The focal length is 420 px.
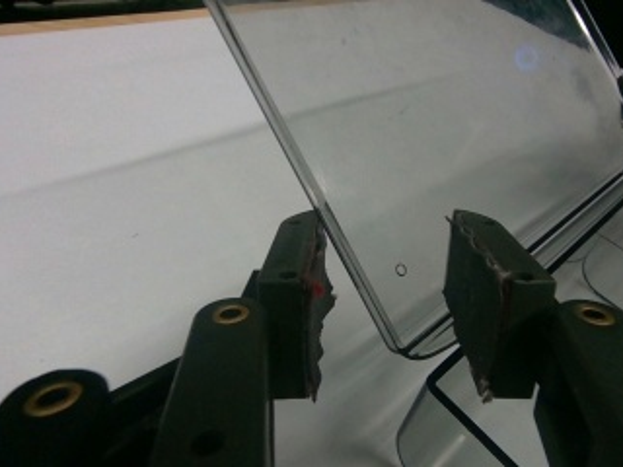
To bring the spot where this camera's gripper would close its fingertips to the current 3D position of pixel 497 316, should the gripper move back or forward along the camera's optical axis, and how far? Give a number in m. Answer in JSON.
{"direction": "back", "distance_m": 0.040}

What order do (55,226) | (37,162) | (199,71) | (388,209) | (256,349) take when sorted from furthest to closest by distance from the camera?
(199,71) > (37,162) > (55,226) > (388,209) > (256,349)

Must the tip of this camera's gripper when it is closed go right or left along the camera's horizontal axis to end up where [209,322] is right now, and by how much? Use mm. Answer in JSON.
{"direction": "left", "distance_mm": 37}

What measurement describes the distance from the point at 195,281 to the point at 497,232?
0.357 feet

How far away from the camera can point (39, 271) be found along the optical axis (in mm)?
153

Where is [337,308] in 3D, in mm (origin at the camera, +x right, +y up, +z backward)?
(10, -27, -154)

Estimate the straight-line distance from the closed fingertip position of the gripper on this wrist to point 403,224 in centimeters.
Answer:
1.0

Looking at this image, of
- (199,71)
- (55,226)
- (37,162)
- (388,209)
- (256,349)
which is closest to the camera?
(256,349)

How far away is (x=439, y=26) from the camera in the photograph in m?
0.15

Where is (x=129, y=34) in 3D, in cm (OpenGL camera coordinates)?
(-12.2, 13.4, -29.2)

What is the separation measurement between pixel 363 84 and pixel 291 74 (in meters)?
0.03

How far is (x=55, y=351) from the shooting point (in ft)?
0.44

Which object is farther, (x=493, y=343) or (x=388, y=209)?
(x=388, y=209)

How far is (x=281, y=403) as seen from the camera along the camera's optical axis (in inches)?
5.04

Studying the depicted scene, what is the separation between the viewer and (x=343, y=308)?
0.15 meters

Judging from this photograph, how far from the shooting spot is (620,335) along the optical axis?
0.06m

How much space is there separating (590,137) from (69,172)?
0.23 m

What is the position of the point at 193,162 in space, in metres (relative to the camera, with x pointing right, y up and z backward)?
(-0.055, 0.034, -0.204)

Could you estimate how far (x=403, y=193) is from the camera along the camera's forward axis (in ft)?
0.39

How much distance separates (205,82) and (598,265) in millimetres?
235

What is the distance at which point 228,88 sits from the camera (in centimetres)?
25.7

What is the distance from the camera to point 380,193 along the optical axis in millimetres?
114

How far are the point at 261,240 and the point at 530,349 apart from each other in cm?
12.0

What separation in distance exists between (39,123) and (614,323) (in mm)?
242

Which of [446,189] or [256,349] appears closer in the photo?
[256,349]

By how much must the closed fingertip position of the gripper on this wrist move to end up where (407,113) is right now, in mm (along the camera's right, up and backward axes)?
(11, 45, -21)

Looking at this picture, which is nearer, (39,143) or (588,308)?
(588,308)
